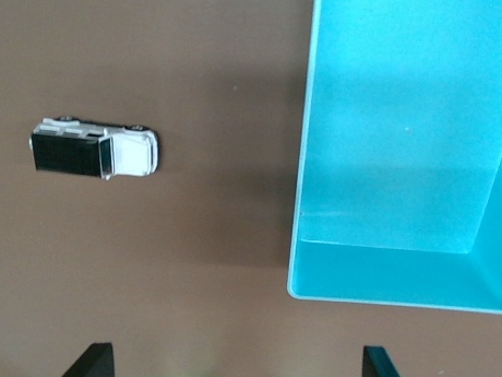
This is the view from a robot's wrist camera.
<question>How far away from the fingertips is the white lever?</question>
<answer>This photo doesn't show any white lever.</answer>
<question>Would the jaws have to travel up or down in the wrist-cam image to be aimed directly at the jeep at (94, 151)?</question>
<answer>up</answer>
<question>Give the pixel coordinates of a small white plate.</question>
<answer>The camera can't see the small white plate from here.</answer>
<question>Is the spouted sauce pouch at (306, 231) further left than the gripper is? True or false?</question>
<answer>There isn't a spouted sauce pouch in this view.</answer>
